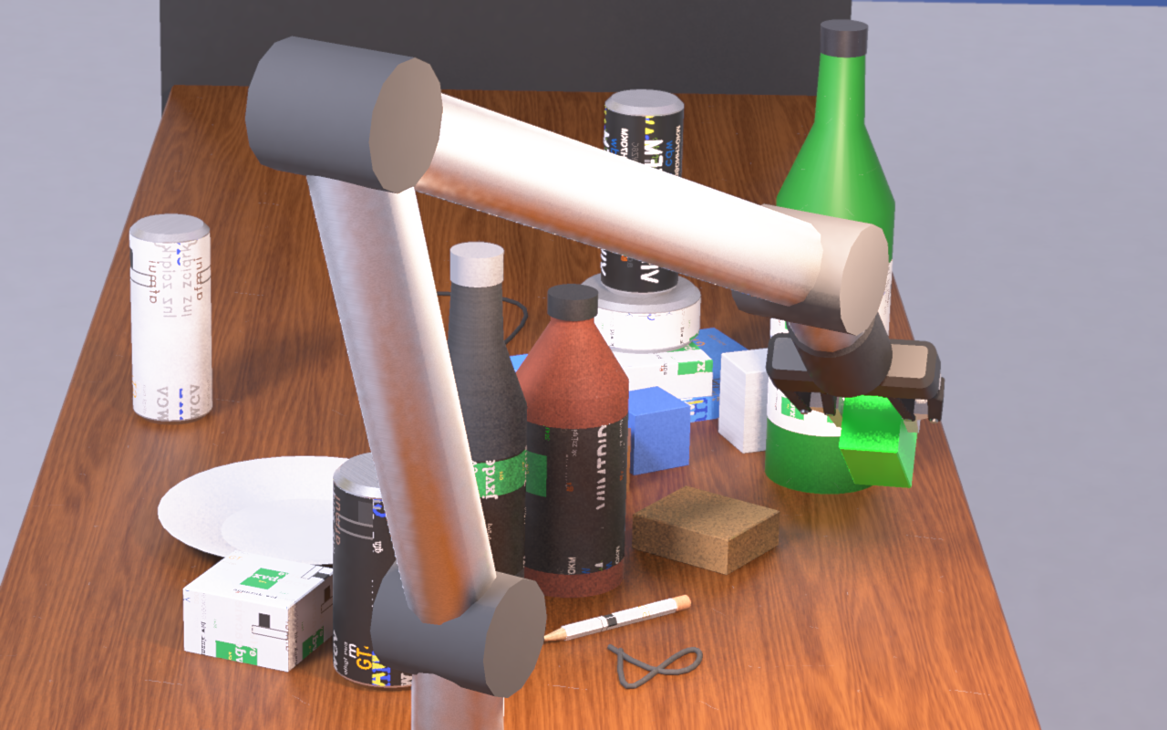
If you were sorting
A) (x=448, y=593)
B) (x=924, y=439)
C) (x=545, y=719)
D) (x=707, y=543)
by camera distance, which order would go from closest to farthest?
(x=448, y=593), (x=545, y=719), (x=707, y=543), (x=924, y=439)

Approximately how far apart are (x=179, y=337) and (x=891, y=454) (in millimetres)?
542

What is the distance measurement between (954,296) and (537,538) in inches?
119.32

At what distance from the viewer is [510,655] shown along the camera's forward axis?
165.2 centimetres

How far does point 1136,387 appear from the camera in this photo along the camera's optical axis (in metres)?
4.72

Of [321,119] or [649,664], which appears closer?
[321,119]

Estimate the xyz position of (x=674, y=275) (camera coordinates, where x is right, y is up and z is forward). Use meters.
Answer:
(0.062, 0.061, 2.391)

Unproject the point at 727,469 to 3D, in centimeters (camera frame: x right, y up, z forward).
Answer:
(9.4, -6.8, 230.2)

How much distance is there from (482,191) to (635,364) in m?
0.81

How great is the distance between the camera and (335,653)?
1983 millimetres

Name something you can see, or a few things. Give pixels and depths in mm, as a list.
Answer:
- box [706,529]: 2142 mm

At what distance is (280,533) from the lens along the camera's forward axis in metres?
2.17

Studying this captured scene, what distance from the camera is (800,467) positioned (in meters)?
2.26

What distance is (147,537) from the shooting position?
217.1 centimetres

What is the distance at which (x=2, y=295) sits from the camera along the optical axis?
195.66 inches

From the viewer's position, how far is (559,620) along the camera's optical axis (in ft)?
6.78

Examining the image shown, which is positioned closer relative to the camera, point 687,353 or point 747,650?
point 747,650

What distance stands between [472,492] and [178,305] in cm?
75.2
